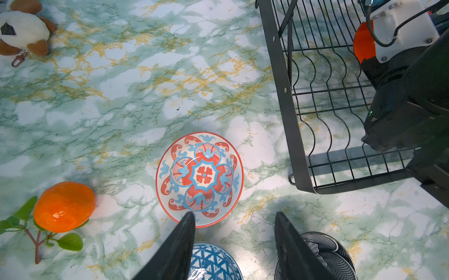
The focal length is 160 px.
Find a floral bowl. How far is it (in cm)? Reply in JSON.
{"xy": [200, 168], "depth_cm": 27.3}
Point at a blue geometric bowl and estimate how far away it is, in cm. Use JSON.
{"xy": [212, 264], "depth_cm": 19.6}
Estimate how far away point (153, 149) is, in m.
0.28
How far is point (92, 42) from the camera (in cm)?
30.9
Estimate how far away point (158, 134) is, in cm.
28.7
